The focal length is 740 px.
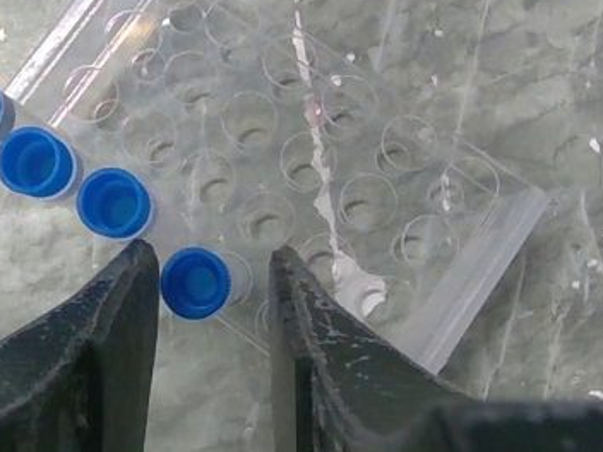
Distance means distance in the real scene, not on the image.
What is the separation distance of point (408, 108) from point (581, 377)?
9.4 cm

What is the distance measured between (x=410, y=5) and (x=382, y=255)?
78 mm

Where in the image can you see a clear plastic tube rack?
(324, 170)

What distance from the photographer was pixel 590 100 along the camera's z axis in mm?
232

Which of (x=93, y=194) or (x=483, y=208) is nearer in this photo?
(x=93, y=194)

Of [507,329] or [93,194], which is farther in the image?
[507,329]

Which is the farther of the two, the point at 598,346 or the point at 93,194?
the point at 598,346

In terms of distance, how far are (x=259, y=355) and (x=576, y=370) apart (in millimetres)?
93

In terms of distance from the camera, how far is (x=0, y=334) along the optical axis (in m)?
0.215

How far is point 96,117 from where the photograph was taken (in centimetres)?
22.1

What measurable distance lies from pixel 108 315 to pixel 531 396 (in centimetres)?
15.8

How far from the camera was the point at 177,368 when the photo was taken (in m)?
0.218

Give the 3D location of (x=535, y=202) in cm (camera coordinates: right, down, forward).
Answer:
(7.0, -0.7, 22.8)

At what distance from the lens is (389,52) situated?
0.750 feet

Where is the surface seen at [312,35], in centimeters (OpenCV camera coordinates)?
(0.3, -5.9, 22.7)

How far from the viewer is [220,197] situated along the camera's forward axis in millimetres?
222

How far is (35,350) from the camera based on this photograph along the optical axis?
0.297ft

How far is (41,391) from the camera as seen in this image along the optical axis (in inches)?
3.00
